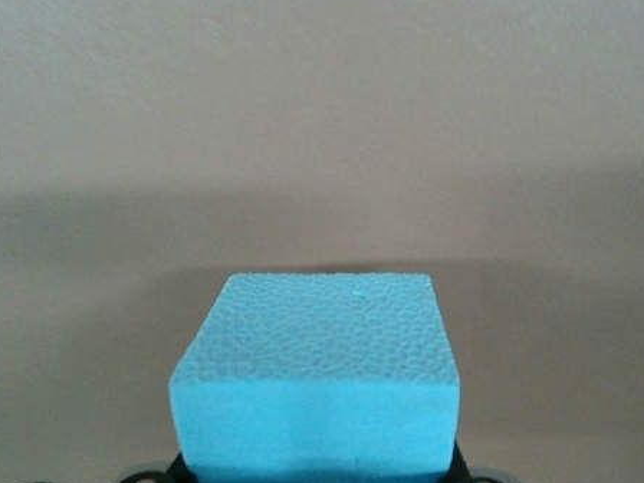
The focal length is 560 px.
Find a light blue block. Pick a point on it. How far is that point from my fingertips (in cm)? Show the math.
Where the fingertips would meet: pixel (328, 454), depth ≈ 16.4 cm
Light blue block: pixel (316, 381), depth ≈ 11.0 cm
Ahead = object depth - fingertip depth = 11.0 - 16.4 = -5.4 cm
Right of the fingertips ≈ 0.1 cm
Down from the fingertips ≈ -3.5 cm
Total distance = √(ahead² + right² + down²) = √((-5.4)² + 0.1² + (-3.5)²) = 6.4 cm
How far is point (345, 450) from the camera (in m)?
0.116
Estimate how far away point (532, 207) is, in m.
0.203
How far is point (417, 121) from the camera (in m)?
0.195
